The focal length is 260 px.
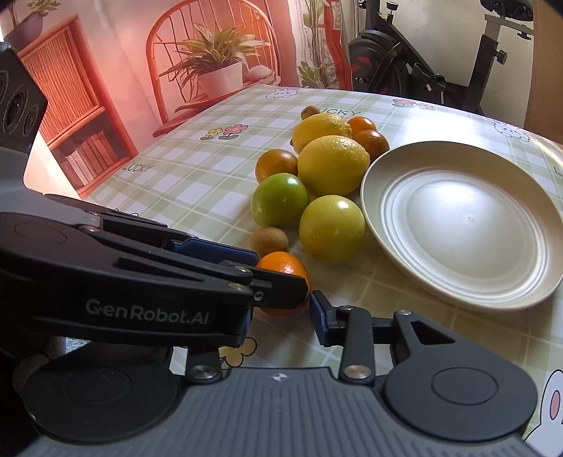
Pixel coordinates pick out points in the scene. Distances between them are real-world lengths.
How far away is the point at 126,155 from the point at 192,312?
0.706 m

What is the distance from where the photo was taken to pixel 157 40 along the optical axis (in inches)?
19.58

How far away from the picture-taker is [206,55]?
23.47 inches

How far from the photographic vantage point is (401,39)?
800mm

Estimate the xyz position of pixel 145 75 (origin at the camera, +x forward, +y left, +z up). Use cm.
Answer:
(53.4, 35.2, 41.0)

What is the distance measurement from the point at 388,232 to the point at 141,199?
0.981 feet

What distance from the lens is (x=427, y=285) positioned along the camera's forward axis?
0.131 m

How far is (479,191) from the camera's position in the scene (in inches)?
7.81

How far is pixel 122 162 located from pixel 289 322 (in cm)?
66.7

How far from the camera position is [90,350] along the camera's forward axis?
0.178 feet

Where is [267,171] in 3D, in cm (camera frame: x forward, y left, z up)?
(23.8, 1.1, 5.6)

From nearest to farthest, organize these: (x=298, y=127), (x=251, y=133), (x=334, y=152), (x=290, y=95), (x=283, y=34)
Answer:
(x=334, y=152) < (x=298, y=127) < (x=251, y=133) < (x=290, y=95) < (x=283, y=34)

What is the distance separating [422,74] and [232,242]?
858 mm

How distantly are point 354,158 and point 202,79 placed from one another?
63.1 centimetres

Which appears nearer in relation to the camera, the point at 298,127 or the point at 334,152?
the point at 334,152

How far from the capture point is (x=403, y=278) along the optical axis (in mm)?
166

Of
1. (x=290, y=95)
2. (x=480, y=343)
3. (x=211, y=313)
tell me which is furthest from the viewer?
(x=290, y=95)

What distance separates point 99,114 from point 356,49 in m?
1.153

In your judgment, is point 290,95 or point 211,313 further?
point 290,95

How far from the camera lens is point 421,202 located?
0.204 metres

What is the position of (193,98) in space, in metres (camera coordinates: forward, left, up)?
(0.653, 0.244, 0.380)

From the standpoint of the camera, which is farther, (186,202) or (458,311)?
(186,202)

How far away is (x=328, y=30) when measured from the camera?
0.877 meters
